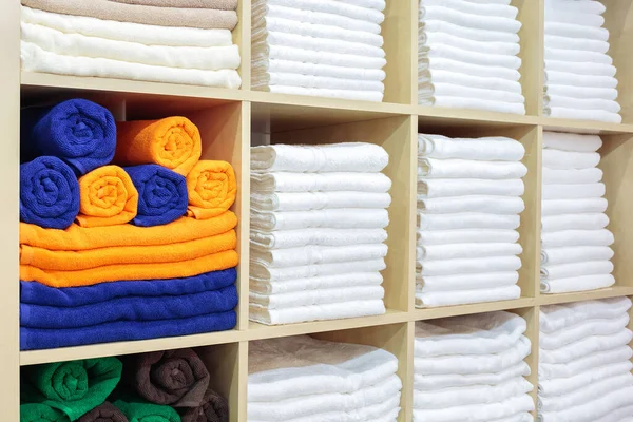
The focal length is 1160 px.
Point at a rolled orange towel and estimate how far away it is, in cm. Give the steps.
Location: (159, 144)
Endpoints: (117, 141), (202, 147)
Apparent size = sqrt((202 - 117)^2 + (147 - 141)^2) = 85 px
Physical size ≈ 13.8 cm
Distance from the camera = focal length * physical size / apparent size = 1160 * 13.8 / 85 = 188.3 cm
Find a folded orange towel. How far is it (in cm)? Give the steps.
Location: (126, 234)
Endpoints: (20, 241), (235, 224)
Apparent size = sqrt((235 - 20)^2 + (241 - 224)^2) = 216 px
Physical size ≈ 33.6 cm
Distance from the camera = focal length * physical size / apparent size = 1160 * 33.6 / 216 = 180.4 cm
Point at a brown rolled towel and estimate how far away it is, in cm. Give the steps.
Location: (168, 377)
Endpoints: (123, 369), (208, 384)
Apparent size = sqrt((208 - 123)^2 + (384 - 369)^2) = 86 px
Physical size ≈ 14.0 cm
Distance from the camera = focal length * physical size / apparent size = 1160 * 14.0 / 86 = 188.8 cm
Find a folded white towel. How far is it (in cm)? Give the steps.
Location: (121, 69)
Endpoints: (22, 58), (240, 81)
Apparent size = sqrt((240 - 22)^2 + (81 - 58)^2) = 219 px
Physical size ≈ 33.6 cm
Distance from the camera = focal length * physical size / apparent size = 1160 * 33.6 / 219 = 178.0 cm
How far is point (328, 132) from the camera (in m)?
2.333
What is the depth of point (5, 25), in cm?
169.6
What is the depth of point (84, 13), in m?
1.775
